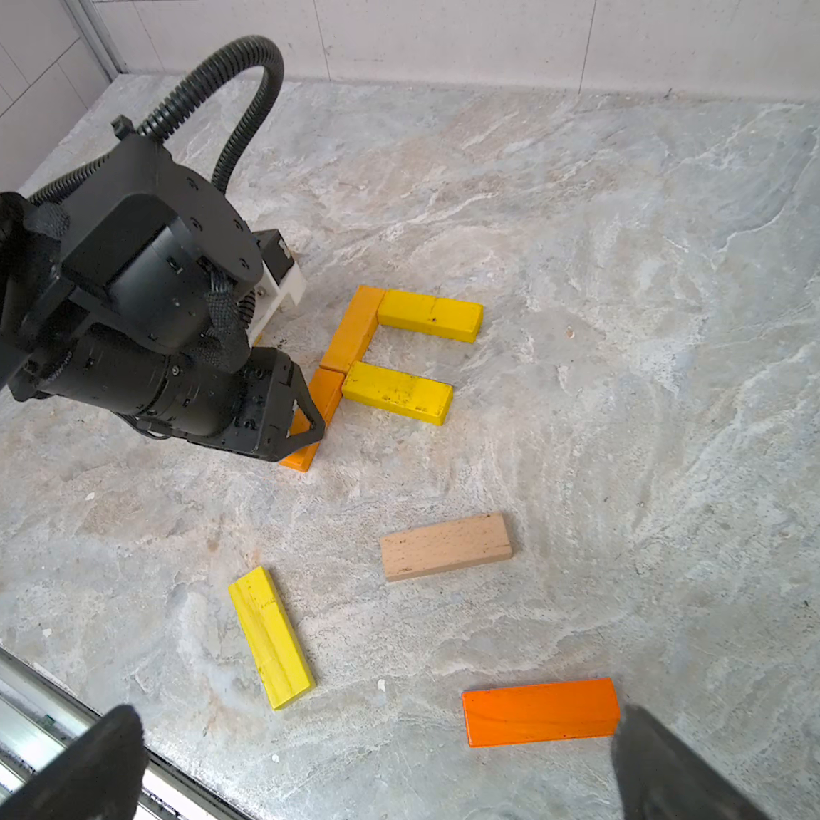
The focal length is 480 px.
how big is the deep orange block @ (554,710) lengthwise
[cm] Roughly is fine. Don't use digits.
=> nine centimetres
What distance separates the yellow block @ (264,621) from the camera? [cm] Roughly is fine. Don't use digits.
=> thirty-four centimetres
